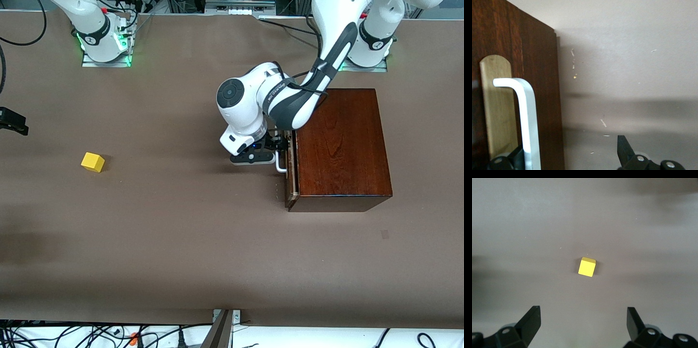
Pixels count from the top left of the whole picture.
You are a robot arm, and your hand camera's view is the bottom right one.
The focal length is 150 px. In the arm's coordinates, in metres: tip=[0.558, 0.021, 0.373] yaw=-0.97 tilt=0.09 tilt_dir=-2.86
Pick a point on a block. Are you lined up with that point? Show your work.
Block: at (586, 266)
Spot straight below the gripper: (594, 252)
Gap right in the picture ≈ -0.023 m
Gap up in the picture ≈ -0.041 m
Picture right, in the arm's axes = (cos(yaw), sin(yaw)) = (cos(-0.97), sin(-0.97)) = (0.565, -0.825)
Picture up, in the arm's axes = (-sin(yaw), cos(yaw)) = (0.825, 0.565)
Move = gap right * picture right + gap up * picture up = -0.023 * (0.565, -0.825) + (-0.041) * (0.825, 0.565) = (-0.047, -0.004) m
Target = tip + move = (0.558, 0.021) + (-0.047, -0.004) = (0.511, 0.017) m
Length of the move = sqrt((-0.047)^2 + (-0.004)^2) = 0.047 m
Lined up (within 0.02 m)? 0.047 >= 0.02, so no
